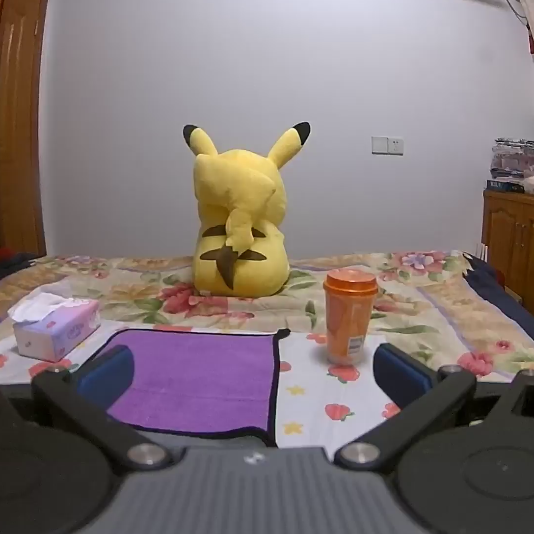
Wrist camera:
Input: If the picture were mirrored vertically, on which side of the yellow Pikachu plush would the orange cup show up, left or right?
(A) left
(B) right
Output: B
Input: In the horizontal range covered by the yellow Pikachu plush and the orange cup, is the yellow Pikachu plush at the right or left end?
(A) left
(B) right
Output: A
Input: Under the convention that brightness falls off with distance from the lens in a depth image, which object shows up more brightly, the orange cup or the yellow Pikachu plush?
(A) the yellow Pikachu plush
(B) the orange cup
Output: B
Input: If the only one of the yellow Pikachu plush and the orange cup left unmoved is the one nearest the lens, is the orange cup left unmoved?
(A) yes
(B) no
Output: A
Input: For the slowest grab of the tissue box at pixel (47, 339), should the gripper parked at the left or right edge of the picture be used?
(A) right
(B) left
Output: A
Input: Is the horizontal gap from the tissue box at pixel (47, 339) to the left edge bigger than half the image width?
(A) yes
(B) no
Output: B
